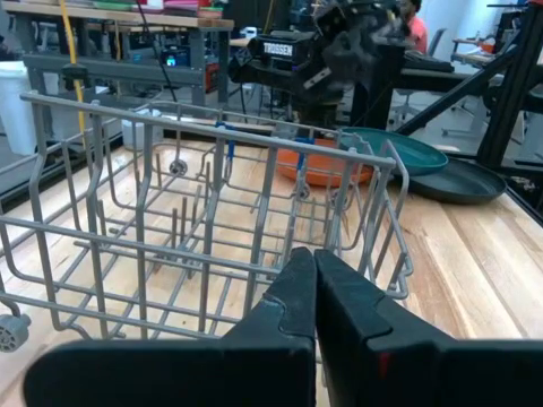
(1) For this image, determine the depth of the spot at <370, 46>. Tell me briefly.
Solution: Estimated at 543 millimetres.
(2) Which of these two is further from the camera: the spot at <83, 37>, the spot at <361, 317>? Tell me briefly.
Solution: It would be the spot at <83, 37>.
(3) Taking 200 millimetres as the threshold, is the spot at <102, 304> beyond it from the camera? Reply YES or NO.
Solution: YES.
